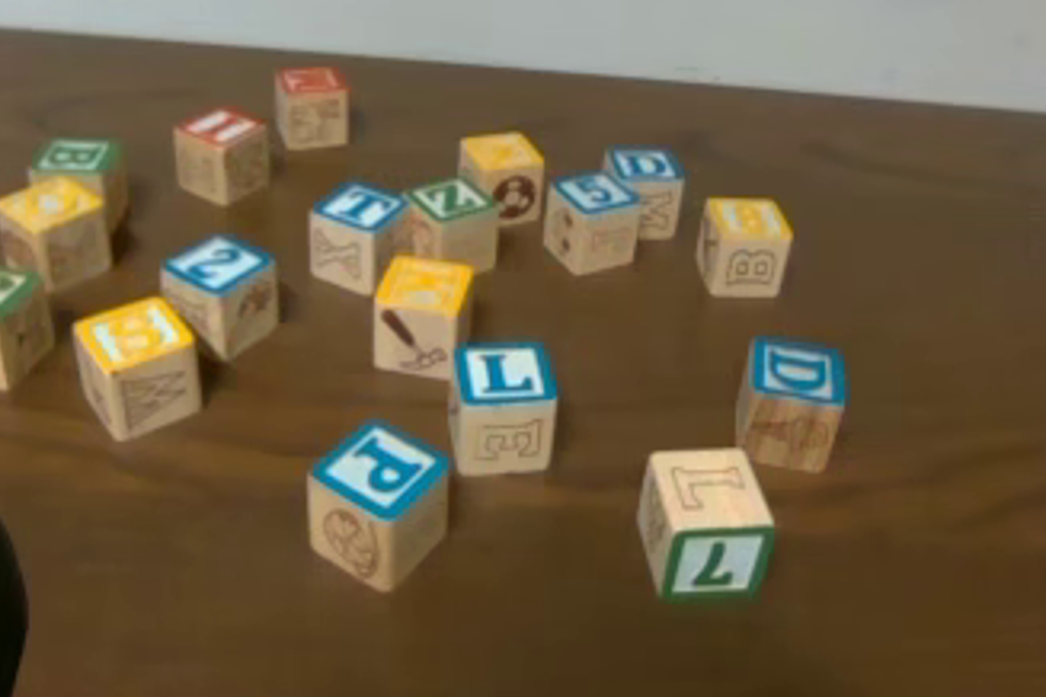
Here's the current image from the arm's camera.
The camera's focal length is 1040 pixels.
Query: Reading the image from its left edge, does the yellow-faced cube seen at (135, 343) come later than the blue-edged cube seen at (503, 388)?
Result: no
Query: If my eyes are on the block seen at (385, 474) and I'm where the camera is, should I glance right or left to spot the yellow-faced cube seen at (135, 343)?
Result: left
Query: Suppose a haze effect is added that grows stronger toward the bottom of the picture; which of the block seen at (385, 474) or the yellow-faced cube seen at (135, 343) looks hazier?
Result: the block
